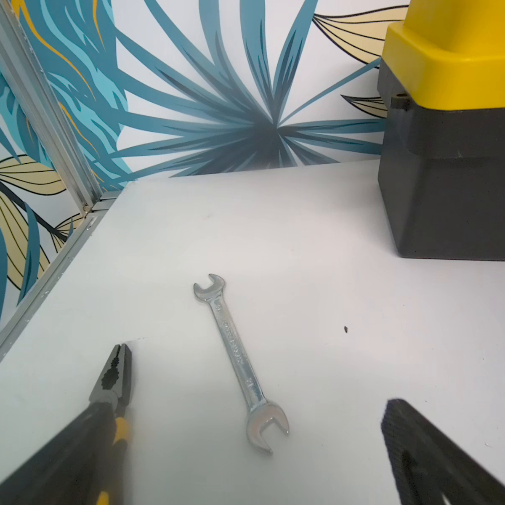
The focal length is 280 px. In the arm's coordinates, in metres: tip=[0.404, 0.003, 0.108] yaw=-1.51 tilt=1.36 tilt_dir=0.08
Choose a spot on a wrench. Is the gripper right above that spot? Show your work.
Wrench: at (265, 411)
Spot straight below the gripper: (262, 493)
Offset right in the image ≈ 0.004 m
Offset up in the image ≈ 0.039 m
Image right, in the arm's axes = (cos(yaw), sin(yaw)) = (cos(-1.51), sin(-1.51)) = (0.061, -0.998)
Image up, in the arm's axes = (-sin(yaw), cos(yaw)) = (0.998, 0.061)
Move = offset right × image right + offset up × image up = 0.004 × (0.061, -0.998) + 0.039 × (0.998, 0.061) = (0.039, -0.002) m
Goal = tip + move = (0.404, 0.003) + (0.039, -0.002) = (0.443, 0.001) m
Distance to move = √(0.039² + (-0.002)²) = 0.039 m
Lined up (within 0.02 m)? 0.039 ≥ 0.02, so no
